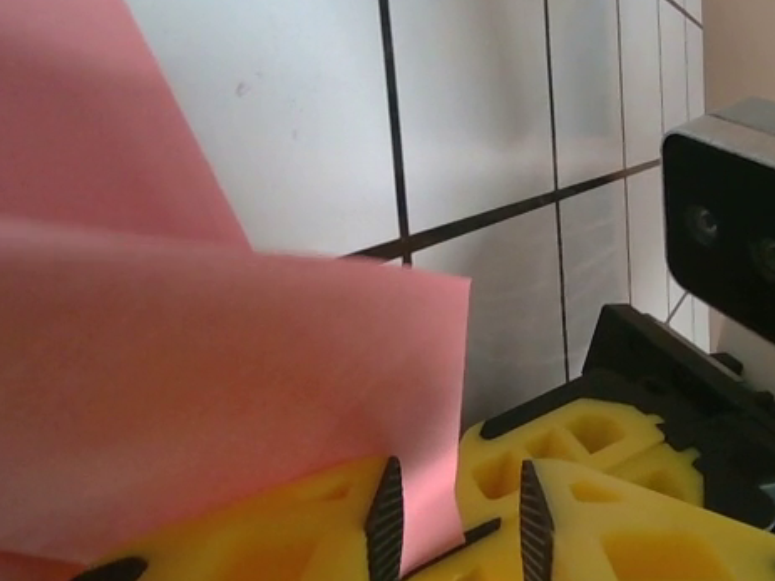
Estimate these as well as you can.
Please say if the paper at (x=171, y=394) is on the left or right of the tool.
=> left
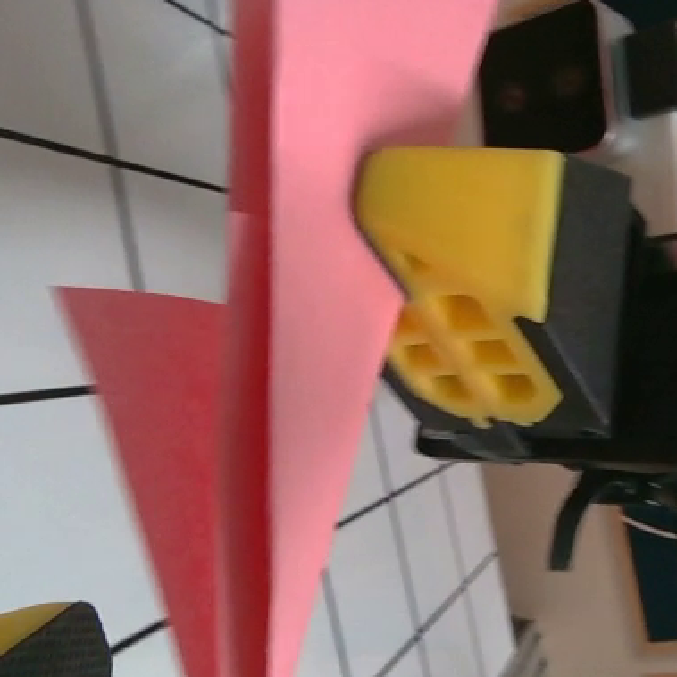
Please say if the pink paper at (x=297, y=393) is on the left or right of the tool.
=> left
